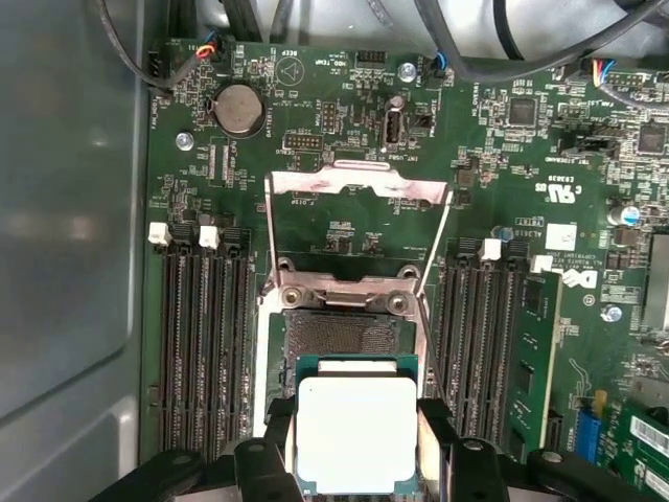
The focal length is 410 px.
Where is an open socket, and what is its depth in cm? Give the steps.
Pixel: (340, 337)
Edges: (286, 350), (413, 349)
Size in pixels = √((413 − 286)² + (350 − 349)²) = 127 px
True size ≈ 5.8 cm
Distance = focal length × true size / size in pixels = 410 × 5.8 / 127 = 18.7 cm
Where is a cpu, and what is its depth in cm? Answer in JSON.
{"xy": [355, 431], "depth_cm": 14.3}
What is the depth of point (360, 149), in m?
0.184
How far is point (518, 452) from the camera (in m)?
0.175
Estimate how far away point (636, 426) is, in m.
0.161
